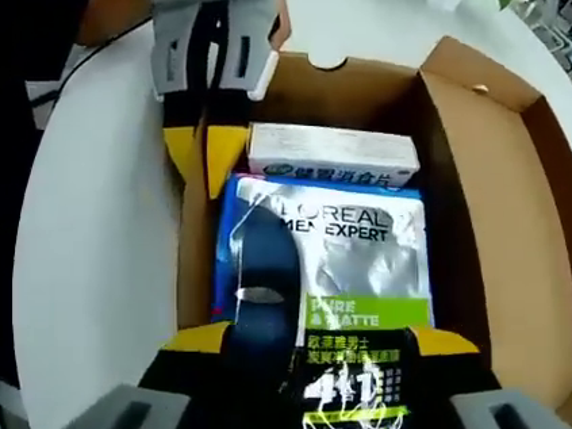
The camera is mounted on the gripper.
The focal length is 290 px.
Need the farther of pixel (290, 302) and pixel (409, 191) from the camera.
pixel (409, 191)
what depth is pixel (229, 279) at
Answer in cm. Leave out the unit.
15.4
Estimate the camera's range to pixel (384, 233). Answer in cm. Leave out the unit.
16.9
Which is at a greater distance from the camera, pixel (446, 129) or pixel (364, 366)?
pixel (446, 129)
